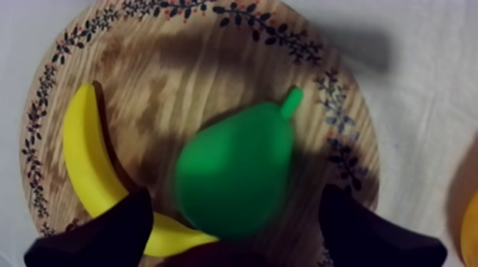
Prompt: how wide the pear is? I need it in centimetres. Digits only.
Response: 5.8

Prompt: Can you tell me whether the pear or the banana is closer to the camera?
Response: pear

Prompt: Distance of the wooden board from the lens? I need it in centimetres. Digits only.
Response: 18.1

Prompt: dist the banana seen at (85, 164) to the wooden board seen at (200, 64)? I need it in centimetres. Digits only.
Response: 10.4

